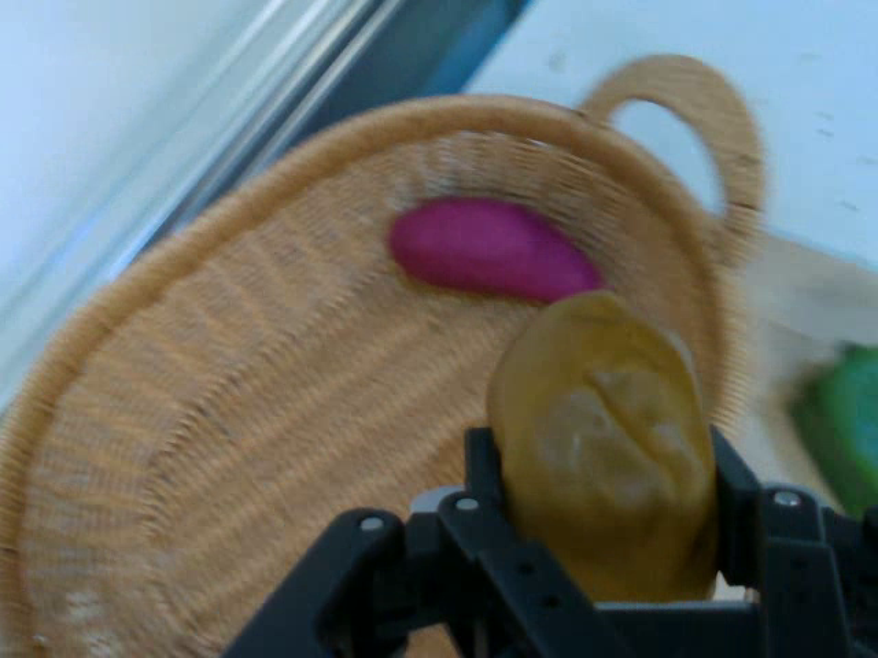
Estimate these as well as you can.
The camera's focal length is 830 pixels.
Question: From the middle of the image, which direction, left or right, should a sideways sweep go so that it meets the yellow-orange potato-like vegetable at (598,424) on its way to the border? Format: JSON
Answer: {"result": "right"}

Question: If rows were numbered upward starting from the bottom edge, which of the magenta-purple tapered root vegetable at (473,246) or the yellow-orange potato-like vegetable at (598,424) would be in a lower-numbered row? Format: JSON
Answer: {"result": "the yellow-orange potato-like vegetable"}

